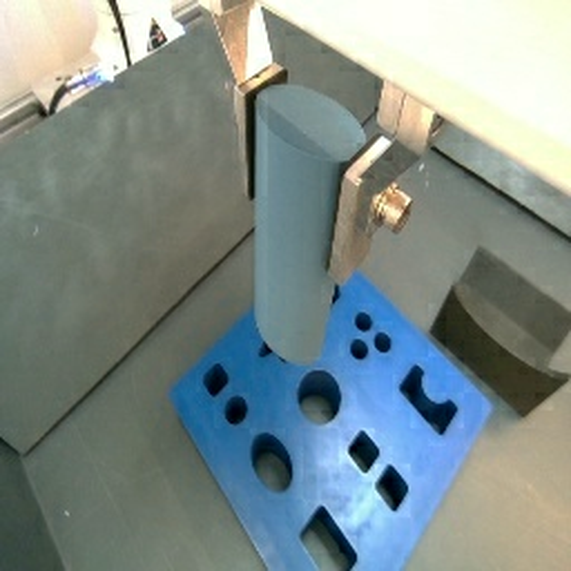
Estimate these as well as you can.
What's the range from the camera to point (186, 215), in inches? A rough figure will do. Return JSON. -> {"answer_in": 18}
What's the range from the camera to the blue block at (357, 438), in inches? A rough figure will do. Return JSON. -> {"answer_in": 14}
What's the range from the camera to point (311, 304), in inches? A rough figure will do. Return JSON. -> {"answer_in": 6}
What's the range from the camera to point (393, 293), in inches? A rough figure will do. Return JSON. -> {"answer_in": 18}
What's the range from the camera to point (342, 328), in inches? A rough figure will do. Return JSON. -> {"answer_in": 15}
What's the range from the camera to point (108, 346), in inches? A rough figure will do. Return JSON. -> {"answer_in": 16}
